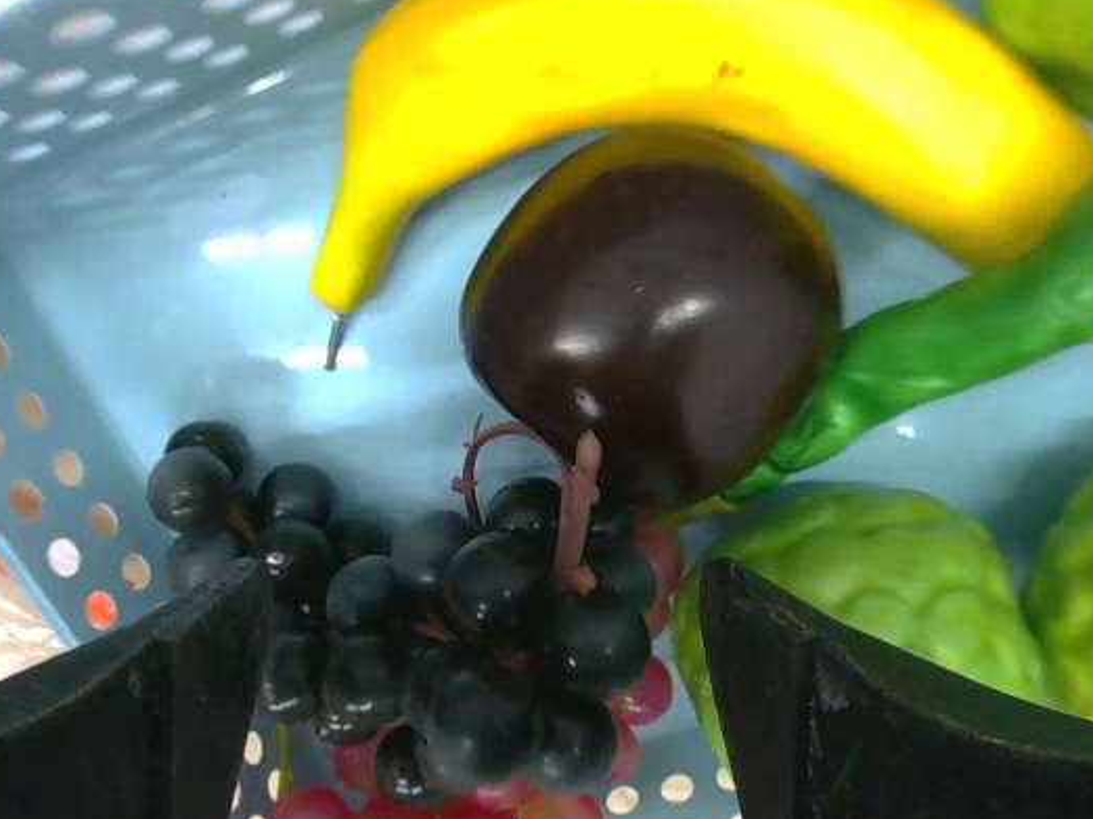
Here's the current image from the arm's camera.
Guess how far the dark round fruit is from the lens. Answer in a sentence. Looking through the camera, the dark round fruit is about 0.124 metres away.
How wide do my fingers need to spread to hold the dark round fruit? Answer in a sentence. The dark round fruit has a width of 0.057 metres.
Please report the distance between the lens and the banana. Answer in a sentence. Seen from the camera, the banana lies at a depth of 0.128 metres.
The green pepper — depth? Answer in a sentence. Looking through the camera, the green pepper is about 0.124 metres away.
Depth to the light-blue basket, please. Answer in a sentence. From the viewpoint of this photo, the light-blue basket is 0.131 metres away.
